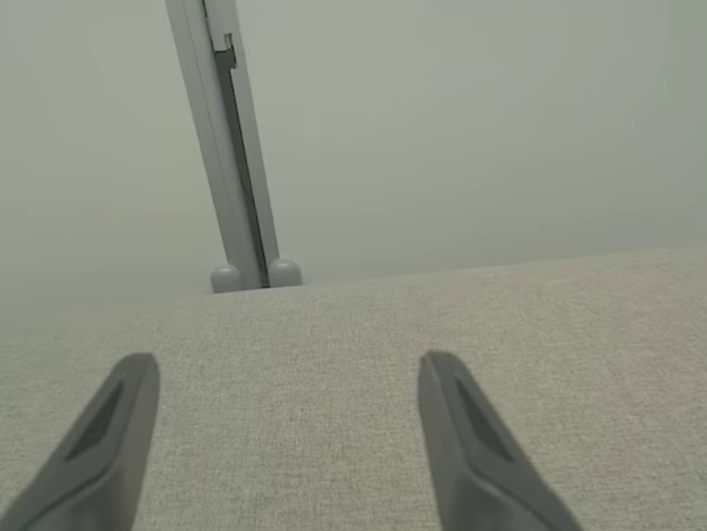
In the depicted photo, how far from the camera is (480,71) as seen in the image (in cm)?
69.4

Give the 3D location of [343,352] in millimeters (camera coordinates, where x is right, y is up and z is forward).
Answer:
(-7, -49, 364)

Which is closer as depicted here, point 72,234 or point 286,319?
point 286,319

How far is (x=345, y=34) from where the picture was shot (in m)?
0.677

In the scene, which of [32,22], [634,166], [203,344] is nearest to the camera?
[203,344]

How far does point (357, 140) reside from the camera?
2.387 ft

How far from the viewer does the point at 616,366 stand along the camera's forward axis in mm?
332

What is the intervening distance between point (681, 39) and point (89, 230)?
2.204 ft

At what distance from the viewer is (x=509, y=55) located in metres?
0.688

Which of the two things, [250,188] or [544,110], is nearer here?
[544,110]

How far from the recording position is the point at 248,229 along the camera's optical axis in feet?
2.583

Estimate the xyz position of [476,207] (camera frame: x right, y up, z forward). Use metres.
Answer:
(0.136, 0.064, 0.763)

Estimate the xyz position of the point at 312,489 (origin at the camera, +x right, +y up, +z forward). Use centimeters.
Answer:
(-1.7, -9.4, 26.6)

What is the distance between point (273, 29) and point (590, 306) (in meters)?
0.444

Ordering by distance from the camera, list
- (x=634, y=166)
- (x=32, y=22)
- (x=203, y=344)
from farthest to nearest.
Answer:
(x=634, y=166)
(x=32, y=22)
(x=203, y=344)

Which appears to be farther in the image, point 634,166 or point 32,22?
point 634,166

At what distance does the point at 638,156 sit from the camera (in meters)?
0.735

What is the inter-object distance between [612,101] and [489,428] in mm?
691

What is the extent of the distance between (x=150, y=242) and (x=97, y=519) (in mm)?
744

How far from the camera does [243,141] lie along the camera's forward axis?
747mm

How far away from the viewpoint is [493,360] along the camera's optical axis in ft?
1.127

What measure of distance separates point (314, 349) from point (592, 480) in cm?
16.3

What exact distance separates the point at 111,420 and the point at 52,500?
16 millimetres
